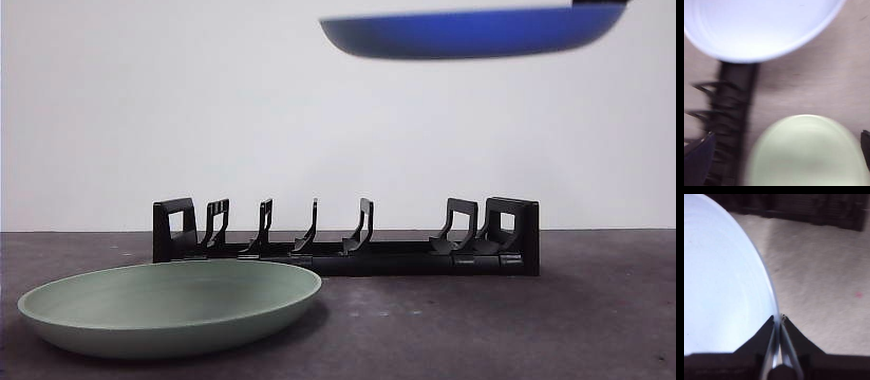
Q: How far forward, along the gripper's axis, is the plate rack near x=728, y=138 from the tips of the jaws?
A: approximately 269 mm
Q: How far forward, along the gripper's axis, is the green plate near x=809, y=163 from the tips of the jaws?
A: approximately 178 mm
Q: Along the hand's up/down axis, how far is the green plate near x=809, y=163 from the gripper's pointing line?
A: 157 mm down
